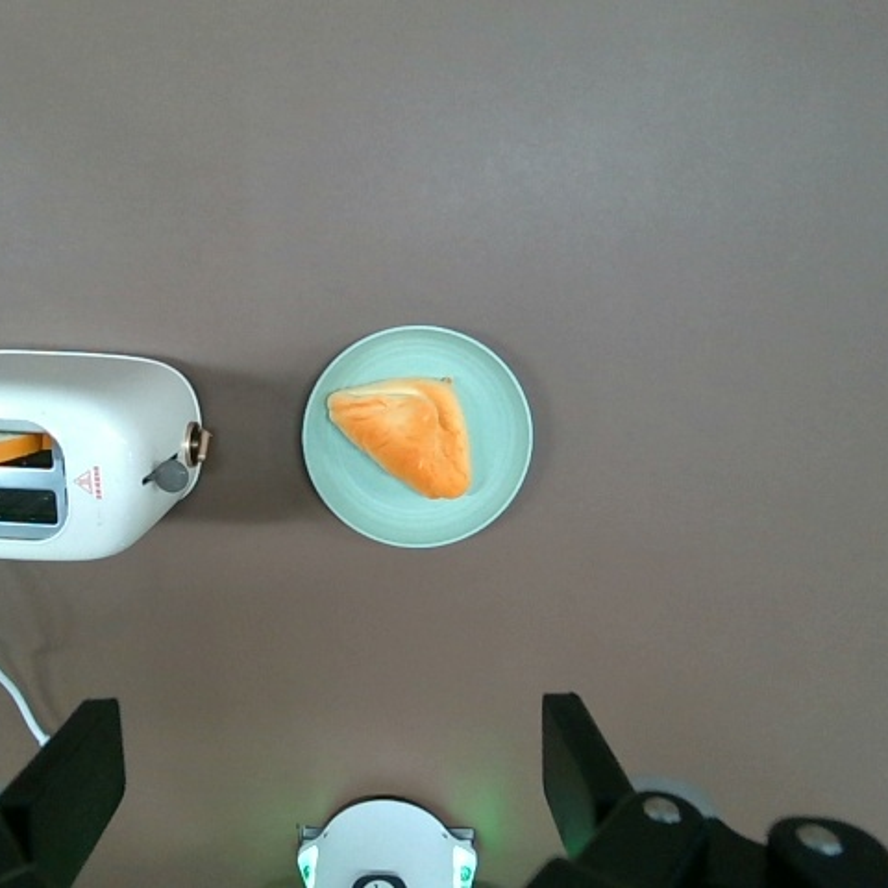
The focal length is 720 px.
<question>Would the triangular golden pastry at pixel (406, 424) be narrow enough for fingers opened to 9 in?</question>
<answer>yes</answer>
<question>Going by the photo, to move the toaster to where the triangular golden pastry is, would you go right or left?</question>
<answer>right</answer>
